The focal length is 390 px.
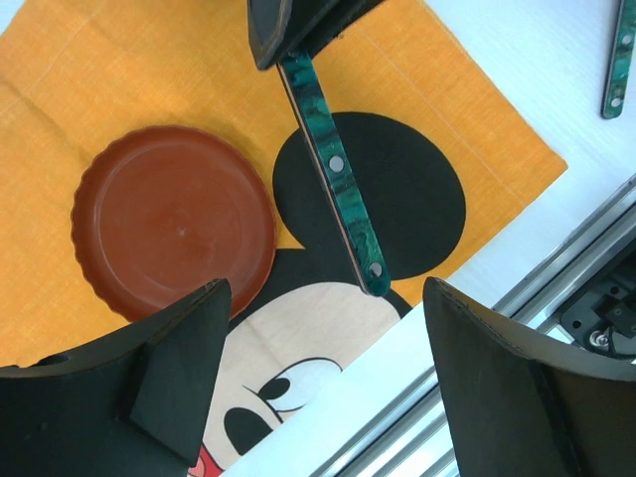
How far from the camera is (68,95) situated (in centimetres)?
33.1

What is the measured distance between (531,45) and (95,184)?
0.374 m

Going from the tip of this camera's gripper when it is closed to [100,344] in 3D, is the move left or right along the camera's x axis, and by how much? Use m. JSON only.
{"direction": "left", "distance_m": 0.051}

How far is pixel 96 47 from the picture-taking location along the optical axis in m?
0.325

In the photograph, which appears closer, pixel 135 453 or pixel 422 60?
pixel 135 453

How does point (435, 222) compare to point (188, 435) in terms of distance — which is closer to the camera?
point (188, 435)

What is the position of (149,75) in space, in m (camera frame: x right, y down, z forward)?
(-0.146, -0.138, 0.324)

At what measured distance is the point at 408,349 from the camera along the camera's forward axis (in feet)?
1.108

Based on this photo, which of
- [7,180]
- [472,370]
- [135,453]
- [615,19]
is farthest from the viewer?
[7,180]

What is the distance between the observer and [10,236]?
1.142 feet

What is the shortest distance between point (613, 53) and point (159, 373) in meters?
0.377

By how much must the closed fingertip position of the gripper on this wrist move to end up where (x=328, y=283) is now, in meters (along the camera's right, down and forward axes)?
(0.004, 0.019, 0.185)

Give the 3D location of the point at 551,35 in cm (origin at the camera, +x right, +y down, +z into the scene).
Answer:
(18.0, -16.1, 30.2)

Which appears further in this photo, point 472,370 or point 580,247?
point 580,247

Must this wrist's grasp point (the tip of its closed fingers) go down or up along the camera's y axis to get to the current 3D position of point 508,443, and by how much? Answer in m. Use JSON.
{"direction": "down", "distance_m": 0.024}

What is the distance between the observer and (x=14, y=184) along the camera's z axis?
1.125 ft

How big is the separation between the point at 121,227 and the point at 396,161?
0.797 feet

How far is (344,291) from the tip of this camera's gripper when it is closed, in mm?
187

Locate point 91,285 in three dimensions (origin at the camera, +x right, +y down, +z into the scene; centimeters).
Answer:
(-19.8, 4.0, 32.9)

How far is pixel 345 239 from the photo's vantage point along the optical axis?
6.20 inches

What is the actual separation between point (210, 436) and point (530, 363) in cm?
35.6

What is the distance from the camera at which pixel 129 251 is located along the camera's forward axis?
340 mm

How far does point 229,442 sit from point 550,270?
0.324 meters

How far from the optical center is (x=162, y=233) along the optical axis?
0.337m

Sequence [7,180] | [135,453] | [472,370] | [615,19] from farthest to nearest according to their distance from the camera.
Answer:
[7,180] → [615,19] → [472,370] → [135,453]

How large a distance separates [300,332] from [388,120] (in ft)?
0.637

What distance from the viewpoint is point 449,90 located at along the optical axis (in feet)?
1.019
